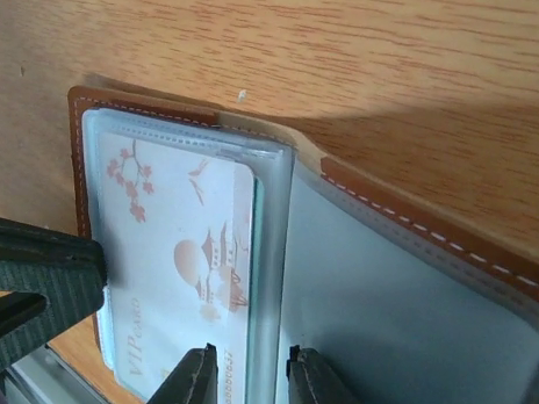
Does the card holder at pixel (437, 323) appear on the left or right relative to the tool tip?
It's right for the card holder at pixel (437, 323).

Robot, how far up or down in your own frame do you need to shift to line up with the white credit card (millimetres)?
Shift 22 millimetres up to line up.

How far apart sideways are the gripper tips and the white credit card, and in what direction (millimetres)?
20 millimetres left, approximately.

